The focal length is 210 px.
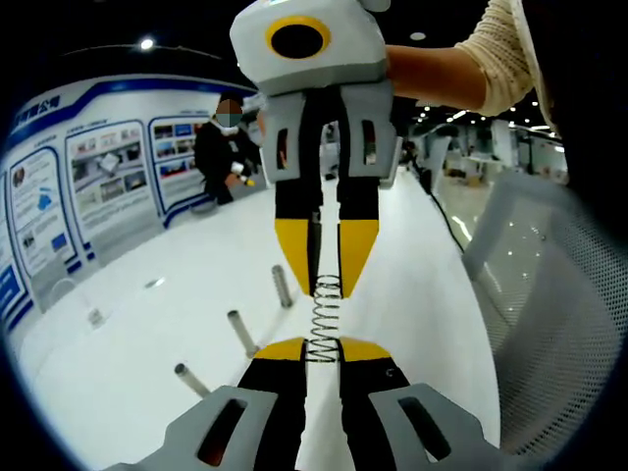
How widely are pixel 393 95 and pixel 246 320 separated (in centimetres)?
27.3

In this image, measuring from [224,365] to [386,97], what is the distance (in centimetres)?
26.5

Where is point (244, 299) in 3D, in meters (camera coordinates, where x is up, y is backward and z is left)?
(-0.087, -0.285, 0.107)

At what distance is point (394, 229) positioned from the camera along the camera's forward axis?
0.448 metres

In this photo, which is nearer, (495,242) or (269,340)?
(269,340)

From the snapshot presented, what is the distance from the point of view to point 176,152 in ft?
5.971

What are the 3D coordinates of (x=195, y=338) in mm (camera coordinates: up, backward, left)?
(-125, -212, 155)

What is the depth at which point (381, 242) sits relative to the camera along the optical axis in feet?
1.296

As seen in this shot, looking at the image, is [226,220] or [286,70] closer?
[286,70]

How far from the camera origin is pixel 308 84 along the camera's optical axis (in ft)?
0.319

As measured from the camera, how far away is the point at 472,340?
0.149 m

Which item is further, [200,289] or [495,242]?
[200,289]

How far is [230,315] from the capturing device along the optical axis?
0.167 meters

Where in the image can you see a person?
(218, 158)

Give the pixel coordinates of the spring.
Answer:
(324, 318)

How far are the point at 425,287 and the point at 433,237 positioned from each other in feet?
0.566

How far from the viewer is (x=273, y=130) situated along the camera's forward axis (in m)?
0.113

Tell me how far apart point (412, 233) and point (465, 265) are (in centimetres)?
15.1

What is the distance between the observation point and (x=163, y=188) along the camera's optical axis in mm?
1743
